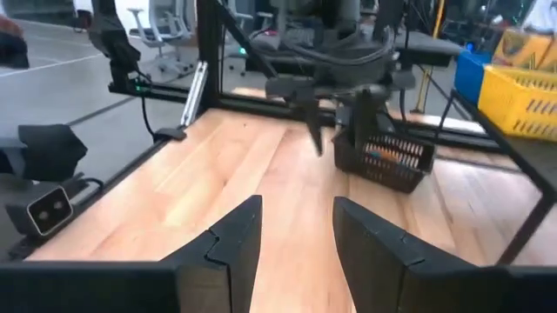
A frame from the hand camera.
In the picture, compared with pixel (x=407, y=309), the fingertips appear higher.
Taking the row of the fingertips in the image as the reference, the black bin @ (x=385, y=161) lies above it.
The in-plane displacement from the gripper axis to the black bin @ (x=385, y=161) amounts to 15.6 cm to the right and 9.9 cm down.
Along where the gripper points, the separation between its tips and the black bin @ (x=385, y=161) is 30.3 cm.
